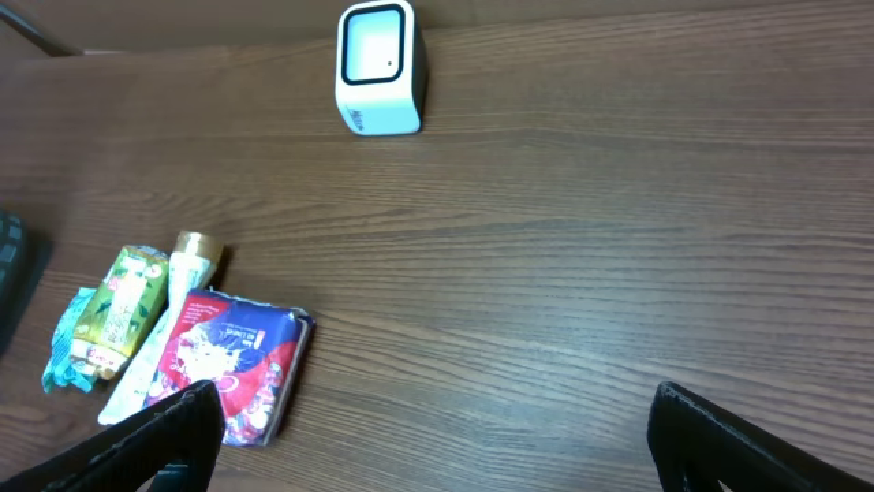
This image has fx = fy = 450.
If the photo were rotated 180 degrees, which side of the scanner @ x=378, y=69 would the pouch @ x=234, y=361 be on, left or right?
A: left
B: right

B

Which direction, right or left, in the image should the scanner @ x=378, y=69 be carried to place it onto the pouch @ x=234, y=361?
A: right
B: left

B

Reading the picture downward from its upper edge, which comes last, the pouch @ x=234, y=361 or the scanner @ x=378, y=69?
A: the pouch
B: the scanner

A

